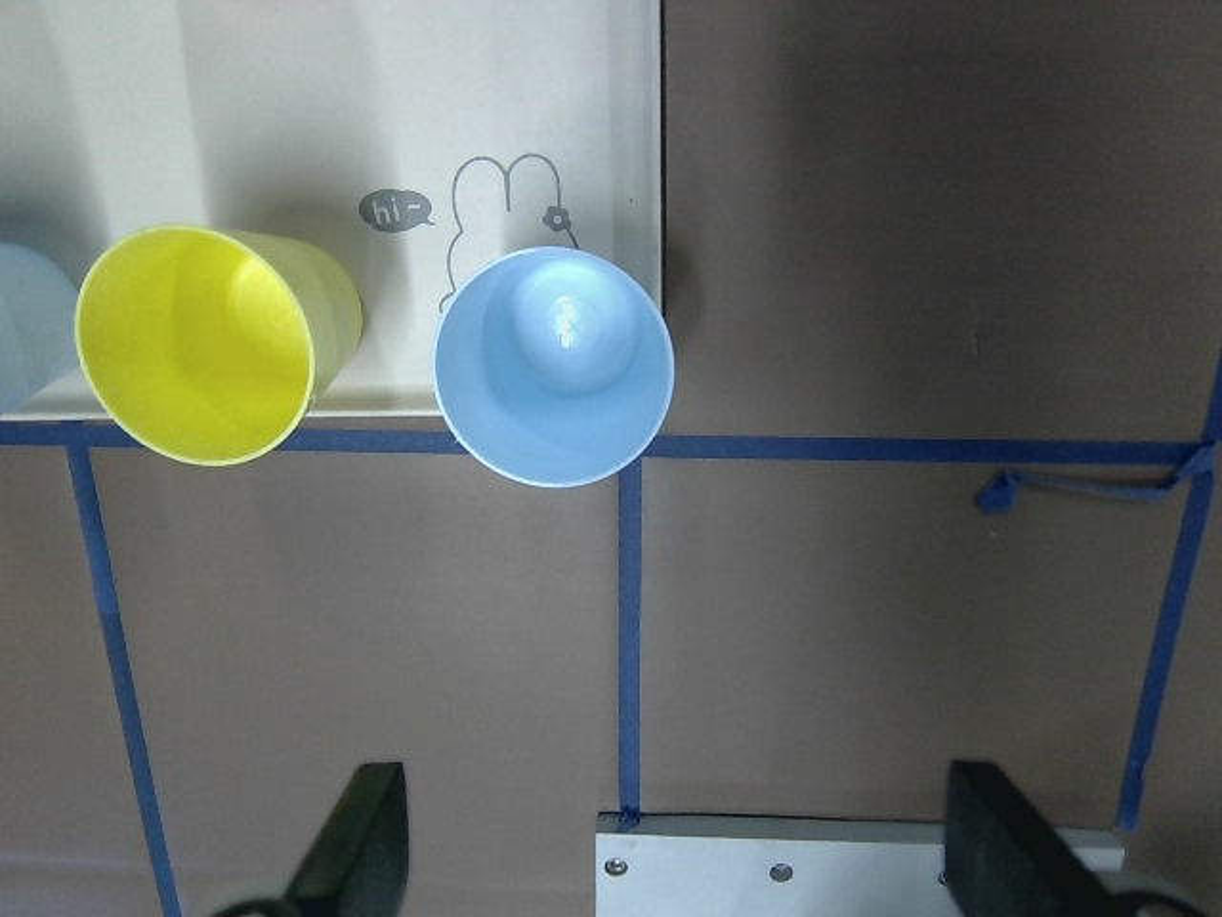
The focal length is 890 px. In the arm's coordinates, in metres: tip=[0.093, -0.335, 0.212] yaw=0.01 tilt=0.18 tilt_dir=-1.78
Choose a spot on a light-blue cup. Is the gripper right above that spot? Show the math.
Light-blue cup: pixel (35, 291)
Going straight down, the gripper lands at: (667, 448)
Offset right in the picture ≈ -0.234 m
Offset up in the picture ≈ 0.075 m
Picture right, in the arm's axes = (cos(yaw), sin(yaw)) = (cos(0.01), sin(0.01)) = (1.000, 0.010)
Picture up, in the arm's axes = (-sin(yaw), cos(yaw)) = (-0.010, 1.000)
Move = offset right × picture right + offset up × picture up = -0.234 × (1.000, 0.010) + 0.075 × (-0.010, 1.000) = (-0.235, 0.073) m
Goal = tip + move = (0.093, -0.335) + (-0.235, 0.073) = (-0.142, -0.262) m
Length of the move = √((-0.235)² + 0.073²) = 0.246 m
Lined up (within 0.02 m)? 0.246 ≥ 0.02, so no
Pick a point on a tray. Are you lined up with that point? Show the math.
Tray: pixel (426, 138)
Going straight down, the gripper lands at: (667, 448)
Offset right in the picture ≈ -0.090 m
Offset up in the picture ≈ 0.126 m
Picture right, in the arm's axes = (cos(yaw), sin(yaw)) = (cos(0.01), sin(0.01)) = (1.000, 0.010)
Picture up, in the arm's axes = (-sin(yaw), cos(yaw)) = (-0.010, 1.000)
Move = offset right × picture right + offset up × picture up = -0.090 × (1.000, 0.010) + 0.126 × (-0.010, 1.000) = (-0.091, 0.125) m
Goal = tip + move = (0.093, -0.335) + (-0.091, 0.125) = (0.002, -0.210) m
Length of the move = √((-0.091)² + 0.125²) = 0.155 m
Lined up (within 0.02 m)? 0.155 ≥ 0.02, so no
